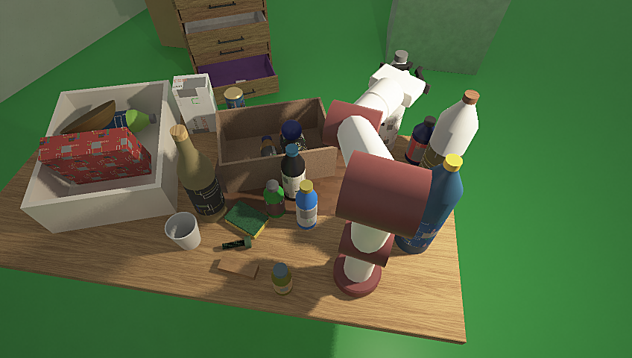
### Identify the one closer to the camera: the bottle at (436, 204) or the box at (196, 102). Reply in plain English.
Of the bottle at (436, 204) and the box at (196, 102), the lower depth value goes to the bottle.

### The ball at (291, 130) or pixel (608, 175), farther from camera? Reply in plain English.
Of the ball at (291, 130) and pixel (608, 175), the camera is farther from pixel (608, 175).

### Pixel (153, 170) — depth, in cm? Reply in plain English.
Pixel (153, 170) is at a depth of 96.9 cm.

